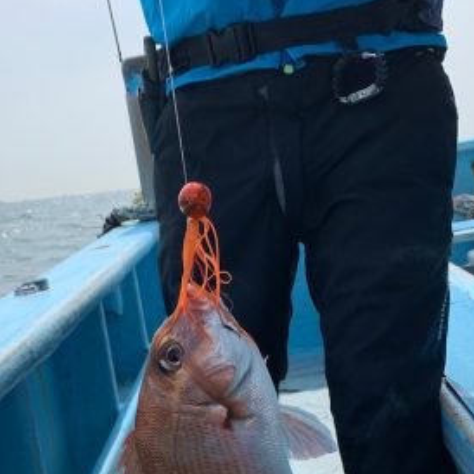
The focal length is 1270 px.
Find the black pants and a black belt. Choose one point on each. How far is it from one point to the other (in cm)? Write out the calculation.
Black pants: pixel (362, 319), depth ~ 166.0 cm
Black belt: pixel (310, 30), depth ~ 168.0 cm
Offset in the image plane ~ 38.7 cm
Depth offset = 168.0 - 166.0 = 2.0 cm
Total distance = sqrt(offset in the image plane**2 + depth offset**2) = sqrt(38.7**2 + 2.0**2) = 38.8 cm
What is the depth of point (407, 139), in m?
1.664
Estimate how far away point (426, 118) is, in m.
1.673
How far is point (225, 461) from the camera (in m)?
1.400
